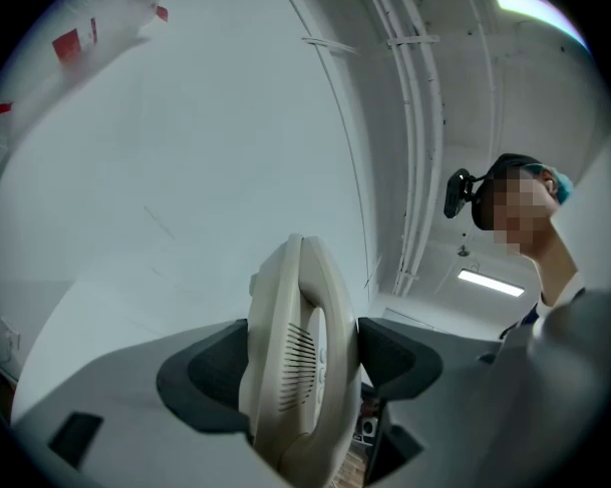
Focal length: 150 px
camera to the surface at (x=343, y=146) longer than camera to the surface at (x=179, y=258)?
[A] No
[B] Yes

[B]

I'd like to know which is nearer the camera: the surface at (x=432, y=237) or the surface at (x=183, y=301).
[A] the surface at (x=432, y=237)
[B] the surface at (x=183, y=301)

[B]

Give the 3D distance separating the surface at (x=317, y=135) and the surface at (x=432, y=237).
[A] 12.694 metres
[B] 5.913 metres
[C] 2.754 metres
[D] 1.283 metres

[C]

